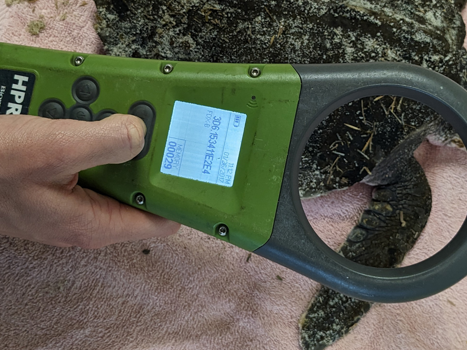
Could you tell me the width of the scanner lcd screen located at <203, 143>?

4 centimetres.

Guess how far the scanner keypad located at <80, 105> is from the lens.

30 centimetres.

What's the range from the camera to the scanner lcd screen located at <203, 143>?

29 centimetres.

